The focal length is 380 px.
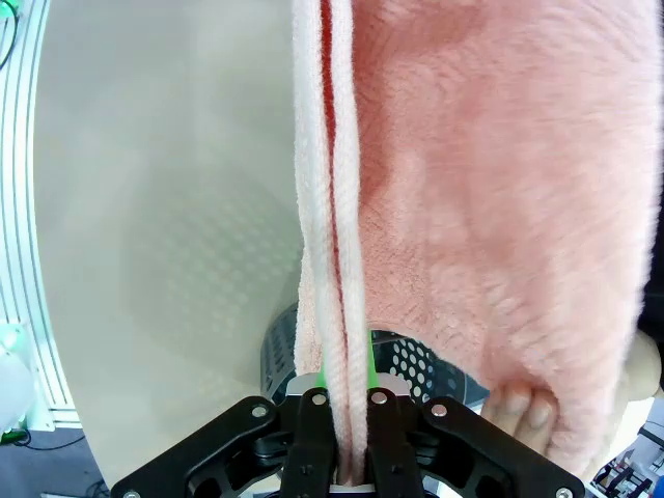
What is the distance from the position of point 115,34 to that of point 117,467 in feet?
2.196

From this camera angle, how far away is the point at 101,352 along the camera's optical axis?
1.499 feet

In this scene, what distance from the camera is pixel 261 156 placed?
1.569 ft

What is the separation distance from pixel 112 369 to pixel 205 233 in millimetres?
250

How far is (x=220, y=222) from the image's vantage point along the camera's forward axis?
47.9cm

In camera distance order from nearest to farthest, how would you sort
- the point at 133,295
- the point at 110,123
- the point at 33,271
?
the point at 110,123 → the point at 133,295 → the point at 33,271

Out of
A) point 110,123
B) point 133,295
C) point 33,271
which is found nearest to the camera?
point 110,123

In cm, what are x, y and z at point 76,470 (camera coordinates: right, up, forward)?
(-126.1, -105.7, 130.7)

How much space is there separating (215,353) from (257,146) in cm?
29.4

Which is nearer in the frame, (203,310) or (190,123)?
(190,123)

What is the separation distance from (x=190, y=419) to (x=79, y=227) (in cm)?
32.8

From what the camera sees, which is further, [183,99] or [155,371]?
[155,371]

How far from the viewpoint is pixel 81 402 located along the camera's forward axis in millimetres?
456

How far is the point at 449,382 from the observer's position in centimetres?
43.1

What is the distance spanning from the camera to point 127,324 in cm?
46.3

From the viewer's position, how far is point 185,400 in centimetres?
50.6

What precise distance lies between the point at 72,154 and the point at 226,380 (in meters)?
0.390

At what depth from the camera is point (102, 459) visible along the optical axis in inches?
18.81

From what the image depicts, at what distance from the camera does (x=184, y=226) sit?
0.466 m

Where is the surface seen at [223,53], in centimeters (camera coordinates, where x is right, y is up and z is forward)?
(-14.6, 26.9, 43.6)

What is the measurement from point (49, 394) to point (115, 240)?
16.69 inches

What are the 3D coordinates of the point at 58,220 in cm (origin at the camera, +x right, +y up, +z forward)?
(-37.1, 4.7, 41.0)

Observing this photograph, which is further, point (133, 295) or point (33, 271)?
point (33, 271)
